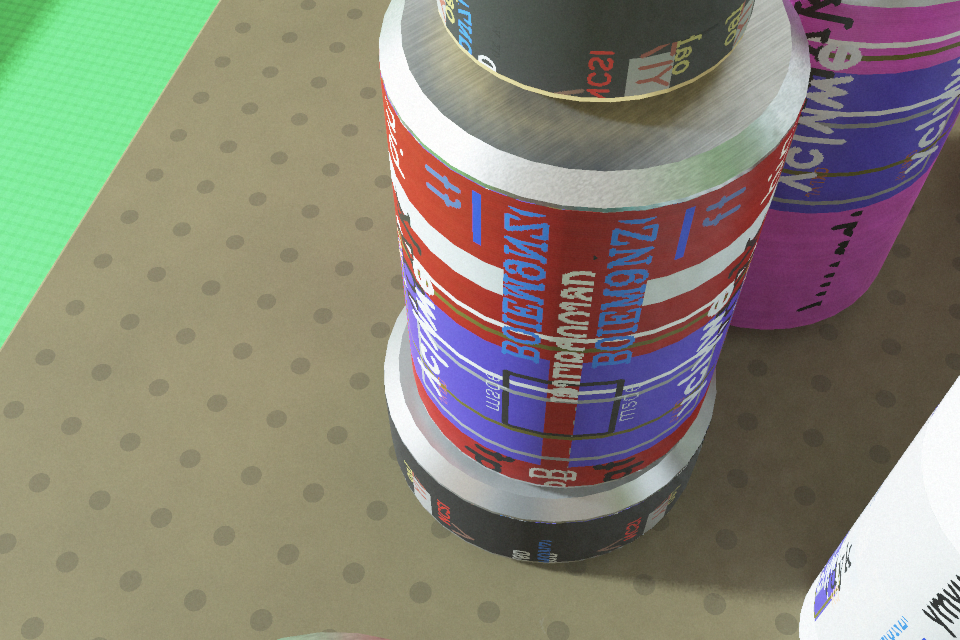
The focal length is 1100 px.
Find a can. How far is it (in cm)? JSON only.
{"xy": [577, 243], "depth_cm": 17.7}
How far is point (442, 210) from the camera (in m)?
0.19
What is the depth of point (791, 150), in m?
0.26
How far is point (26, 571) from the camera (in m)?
0.28
